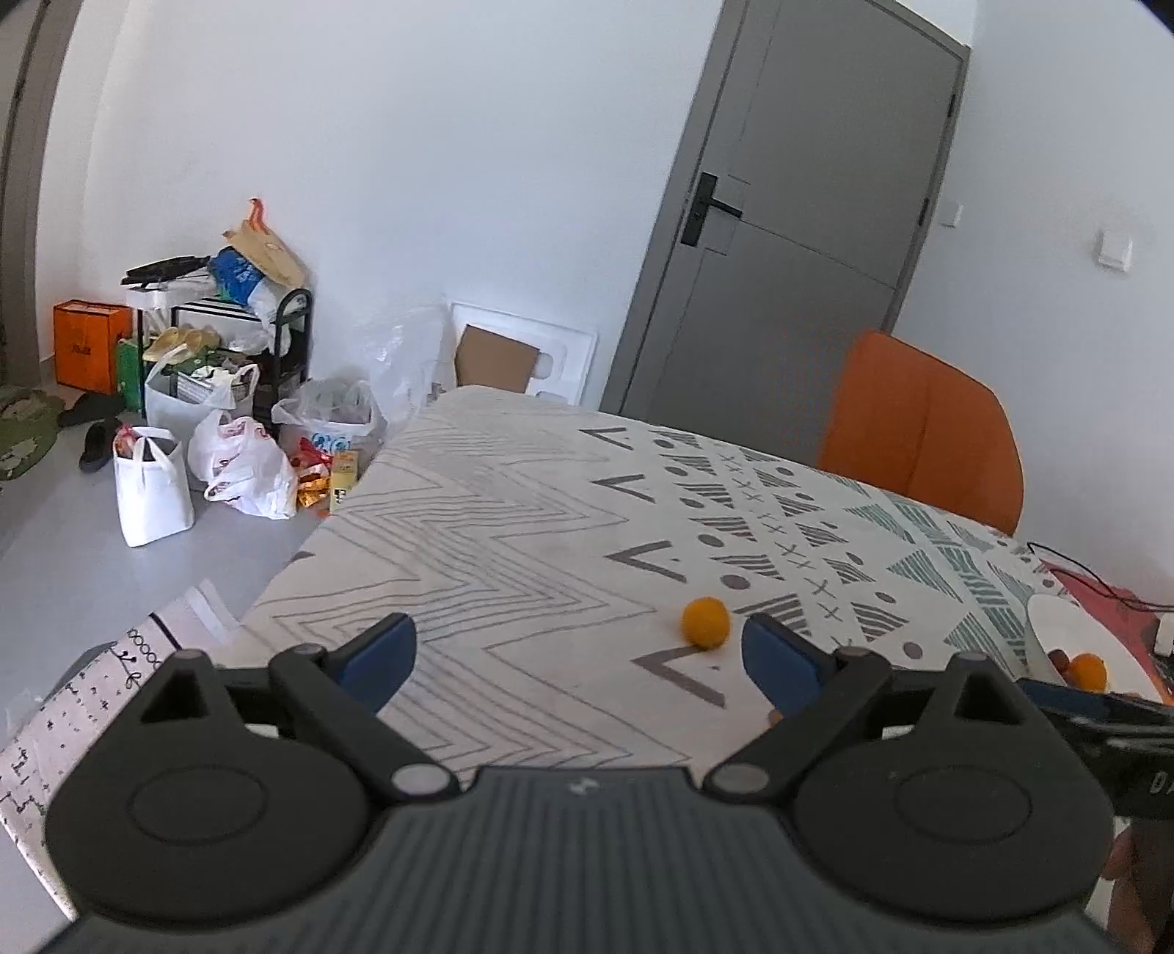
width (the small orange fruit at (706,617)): 24 millimeters
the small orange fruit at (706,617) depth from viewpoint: 251 millimeters
